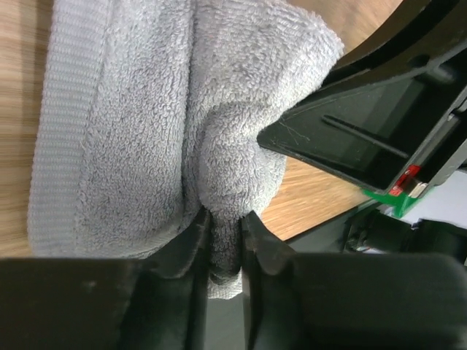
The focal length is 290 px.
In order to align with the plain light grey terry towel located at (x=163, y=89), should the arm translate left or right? left
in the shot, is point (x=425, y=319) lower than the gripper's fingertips yes
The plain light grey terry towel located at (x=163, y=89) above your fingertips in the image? yes
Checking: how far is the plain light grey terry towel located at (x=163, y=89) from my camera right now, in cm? approx. 12.1 cm
